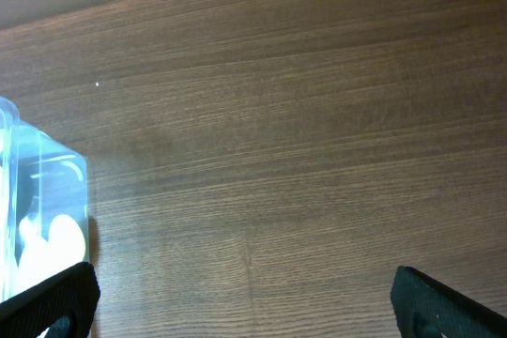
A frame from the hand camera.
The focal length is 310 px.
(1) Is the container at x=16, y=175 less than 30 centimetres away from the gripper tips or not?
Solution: yep
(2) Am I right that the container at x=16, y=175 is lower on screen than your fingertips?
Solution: nope
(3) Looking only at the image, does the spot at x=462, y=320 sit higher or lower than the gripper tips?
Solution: lower
